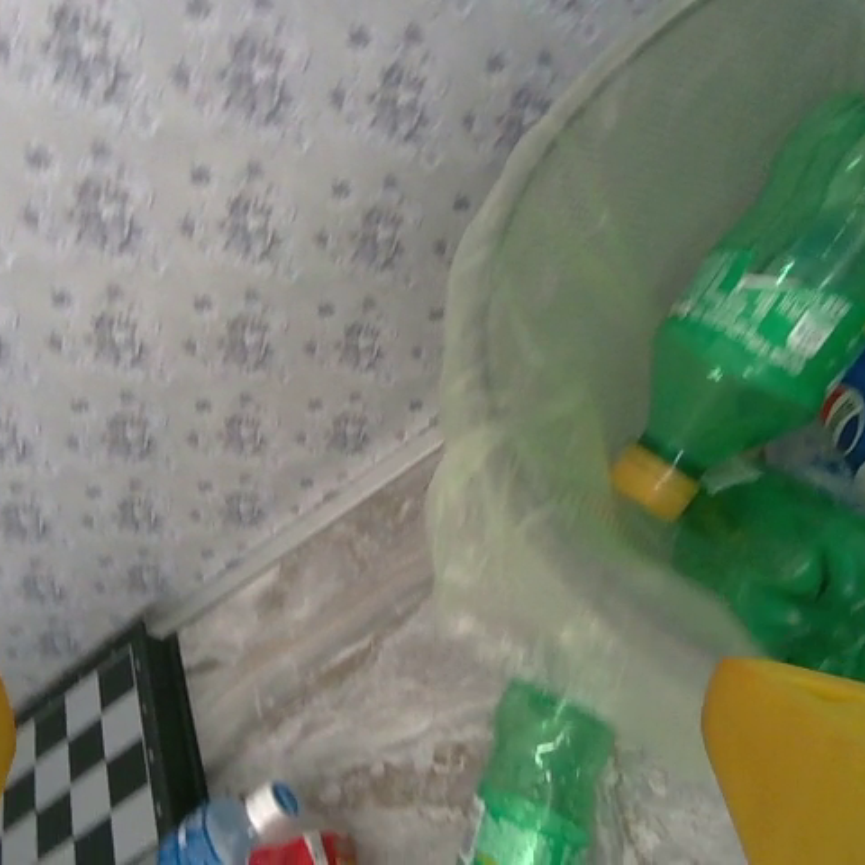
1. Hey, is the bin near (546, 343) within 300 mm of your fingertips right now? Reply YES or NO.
YES
